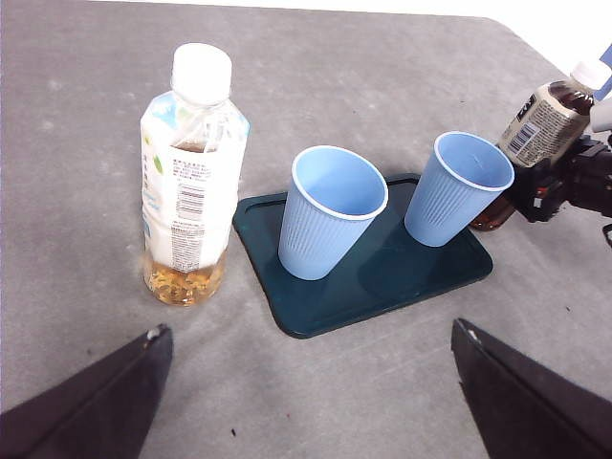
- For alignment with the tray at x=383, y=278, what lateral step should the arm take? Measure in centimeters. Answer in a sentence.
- Lining my fingers up with the tray at x=383, y=278 takes a sideways move of 7.0 centimeters right.
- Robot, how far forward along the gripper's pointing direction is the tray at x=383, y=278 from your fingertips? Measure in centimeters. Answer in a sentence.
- Looking down the gripper's axis, the fingertips are behind the tray at x=383, y=278 by 28.9 centimeters.
